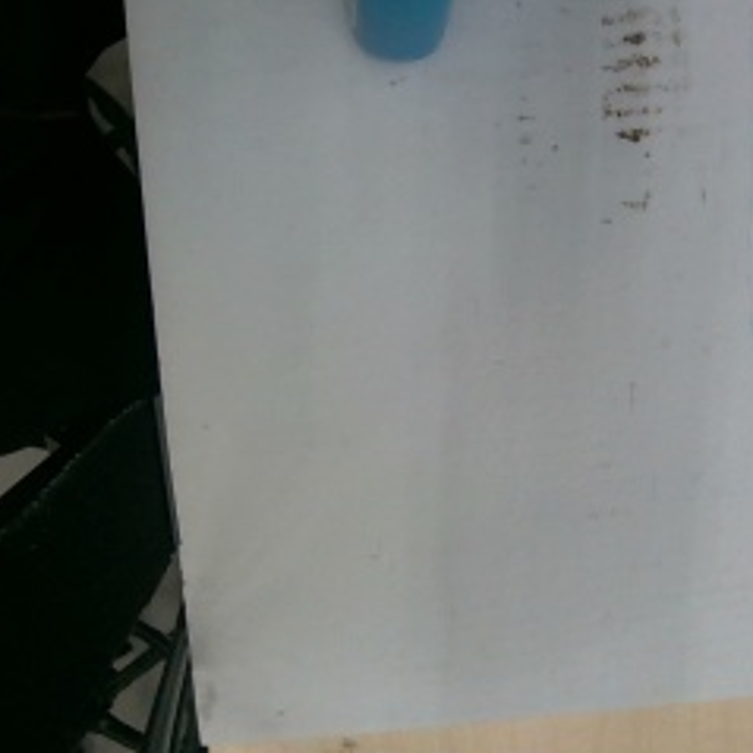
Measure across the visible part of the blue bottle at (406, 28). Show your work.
Physical size ≈ 3.9 cm
Opposite edges: (354, 28), (442, 28)
Size in the image = 442 - 354 = 88 px
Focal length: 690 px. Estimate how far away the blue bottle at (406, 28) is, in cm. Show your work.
Depth = focal length × physical size / size in the image = 690 × 3.9 / 88 = 30.6 cm
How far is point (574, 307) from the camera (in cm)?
34.7
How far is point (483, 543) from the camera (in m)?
0.361
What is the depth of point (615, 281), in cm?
34.7
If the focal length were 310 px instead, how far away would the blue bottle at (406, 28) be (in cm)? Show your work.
Depth = focal length × physical size / size in the image = 310 × 3.9 / 88 = 13.7 cm
